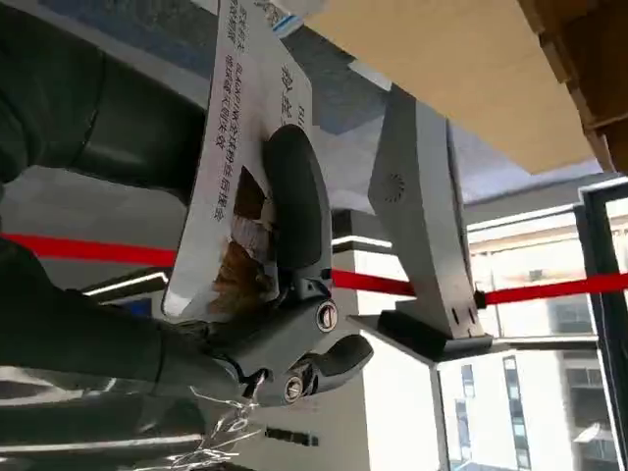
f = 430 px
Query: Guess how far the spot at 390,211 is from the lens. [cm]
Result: Around 136.1 centimeters.
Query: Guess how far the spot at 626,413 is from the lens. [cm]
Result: Around 265.3 centimeters.
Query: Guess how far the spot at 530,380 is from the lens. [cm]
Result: Around 312.3 centimeters.
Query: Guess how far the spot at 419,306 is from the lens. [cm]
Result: Around 123.9 centimeters.
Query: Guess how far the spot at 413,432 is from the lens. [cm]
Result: Around 312.8 centimeters.
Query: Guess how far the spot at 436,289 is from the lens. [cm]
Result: Around 121.8 centimeters.
